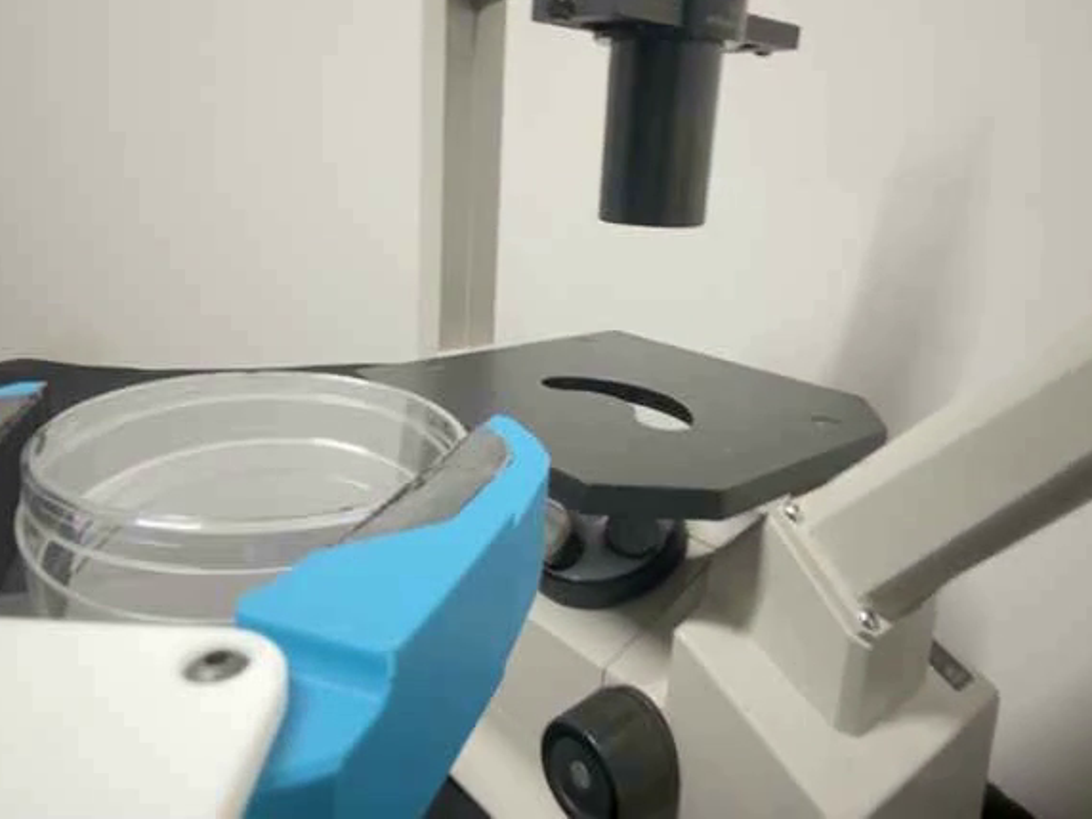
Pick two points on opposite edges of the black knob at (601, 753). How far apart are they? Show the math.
True size ≈ 4.8 cm
Edges: (543, 753), (674, 753)
Apparent size = 674 − 543 = 131 px
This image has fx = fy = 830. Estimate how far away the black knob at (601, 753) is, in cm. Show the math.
Depth = focal length × true size ÷ apparent size = 830 × 4.8 ÷ 131 = 30.4 cm
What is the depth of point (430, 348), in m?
0.47
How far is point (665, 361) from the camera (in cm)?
43.2
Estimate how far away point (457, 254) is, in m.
0.46
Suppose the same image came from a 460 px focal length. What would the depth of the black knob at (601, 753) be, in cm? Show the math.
Depth = focal length × true size ÷ apparent size = 460 × 4.8 ÷ 131 = 16.9 cm
